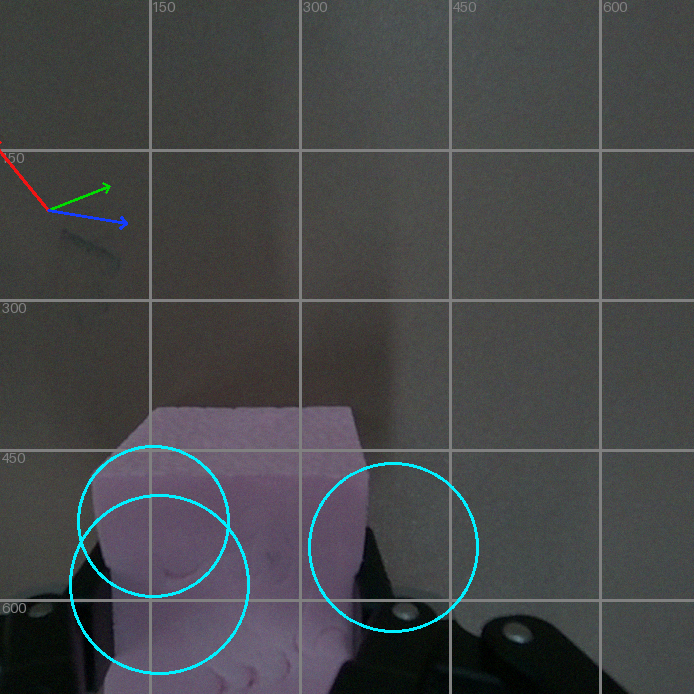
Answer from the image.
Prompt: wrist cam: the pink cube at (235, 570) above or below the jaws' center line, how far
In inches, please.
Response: Around 0.7 in up, I think.

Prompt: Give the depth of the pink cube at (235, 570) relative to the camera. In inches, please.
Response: It's about 5.1 in away.

